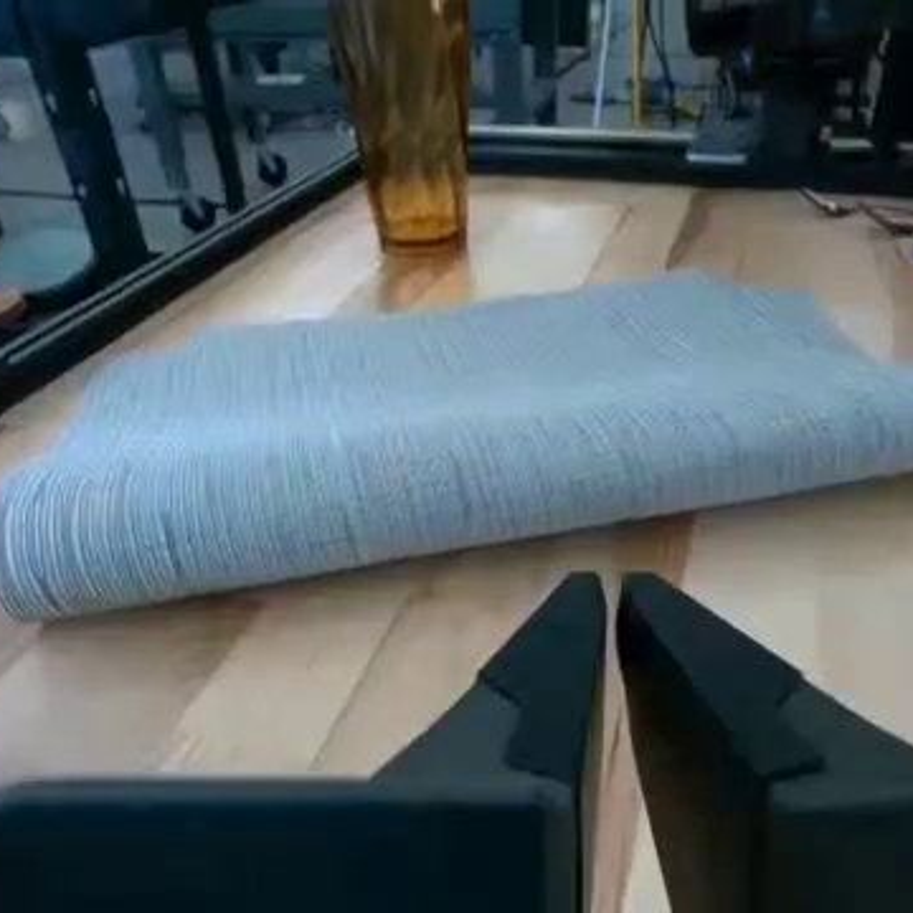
Question: Quick one: lateral offset from the jaws to the cloth seen at (285, 452)? Tell me briefly.
Answer: From here, 9.8 centimetres left.

Question: The cloth seen at (285, 452) is how far from the camera? Tell me briefly.
Answer: I'd estimate 28.4 centimetres.

